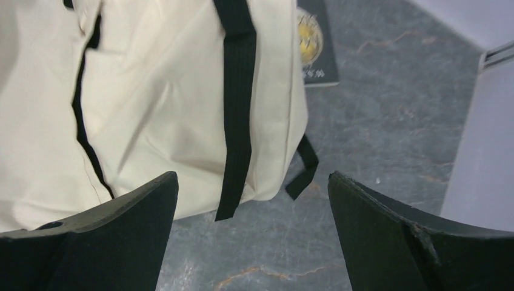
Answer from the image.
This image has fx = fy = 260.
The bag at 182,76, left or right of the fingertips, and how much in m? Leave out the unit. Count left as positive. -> 0.056
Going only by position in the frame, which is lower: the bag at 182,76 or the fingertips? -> the fingertips
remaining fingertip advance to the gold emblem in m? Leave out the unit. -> 0.357
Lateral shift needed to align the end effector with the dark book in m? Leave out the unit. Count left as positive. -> -0.106
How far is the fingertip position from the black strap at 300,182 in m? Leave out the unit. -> 0.295
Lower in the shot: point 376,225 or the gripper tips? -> point 376,225
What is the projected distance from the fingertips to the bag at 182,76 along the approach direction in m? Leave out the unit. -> 0.093
